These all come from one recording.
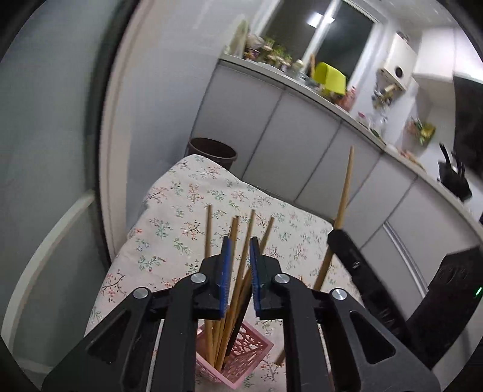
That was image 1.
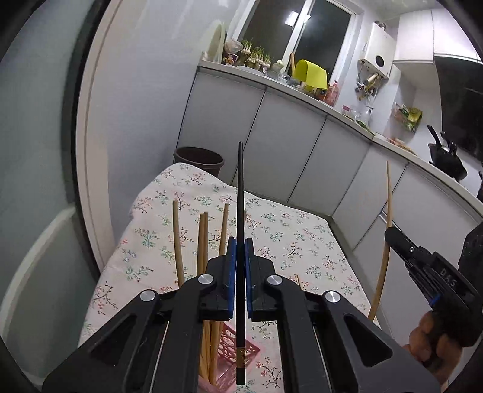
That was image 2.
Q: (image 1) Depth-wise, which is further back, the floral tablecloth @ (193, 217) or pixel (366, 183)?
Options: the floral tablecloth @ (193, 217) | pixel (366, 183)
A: pixel (366, 183)
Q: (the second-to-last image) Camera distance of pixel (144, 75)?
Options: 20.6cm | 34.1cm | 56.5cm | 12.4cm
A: 34.1cm
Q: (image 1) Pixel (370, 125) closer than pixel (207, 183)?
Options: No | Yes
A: No
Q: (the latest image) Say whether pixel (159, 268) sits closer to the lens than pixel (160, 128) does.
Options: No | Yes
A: Yes
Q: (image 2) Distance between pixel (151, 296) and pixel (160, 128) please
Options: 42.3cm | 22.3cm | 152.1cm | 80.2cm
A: 80.2cm
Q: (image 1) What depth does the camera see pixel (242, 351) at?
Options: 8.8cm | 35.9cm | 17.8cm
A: 17.8cm
